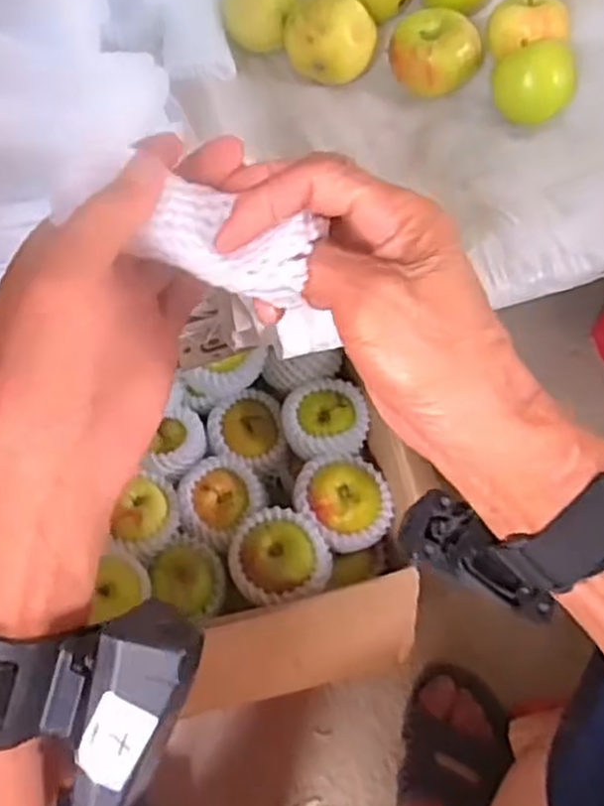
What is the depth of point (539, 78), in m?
0.54
